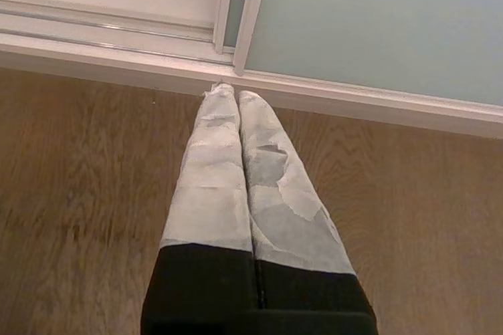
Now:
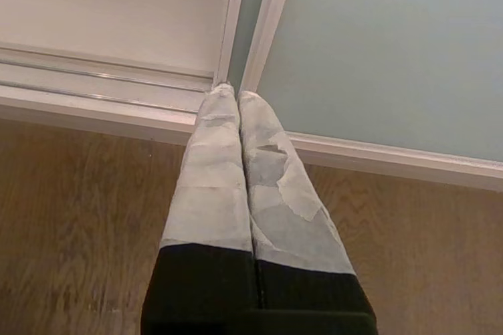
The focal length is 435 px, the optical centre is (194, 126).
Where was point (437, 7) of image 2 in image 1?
out of view
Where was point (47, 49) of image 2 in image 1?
[57, 1]
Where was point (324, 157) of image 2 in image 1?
[319, 102]
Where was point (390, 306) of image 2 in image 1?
[381, 239]
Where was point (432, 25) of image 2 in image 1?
out of view
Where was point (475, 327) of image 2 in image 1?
[461, 258]
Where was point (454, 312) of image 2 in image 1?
[441, 245]
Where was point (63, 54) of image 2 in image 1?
[72, 6]
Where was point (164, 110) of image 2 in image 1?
[167, 57]
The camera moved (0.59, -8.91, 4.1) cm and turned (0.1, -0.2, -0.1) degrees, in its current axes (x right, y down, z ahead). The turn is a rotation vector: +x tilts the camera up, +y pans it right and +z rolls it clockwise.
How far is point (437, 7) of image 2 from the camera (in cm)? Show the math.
Same point in image 1: out of view, so can't triangulate
Depth by eye ~ 39.6 cm
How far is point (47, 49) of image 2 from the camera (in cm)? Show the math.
Same point in image 1: (57, 1)
Lens distortion: small
Without the rotation = (57, 1) rotated by (-0.1, 0.2, 0.1) degrees = (59, 2)
Shift in y = 2 - 49 = -47 px
Pixels from centre = 2 - 126 = -124 px
Depth = (focal length * move down - pixels from centre * move ahead) / shift = (435 * (-8.91) - (-124) * 4.1) / (-47) = (-3875.85 - (-508.4)) / (-47) = -3367.45 / (-47) = 71.6 cm
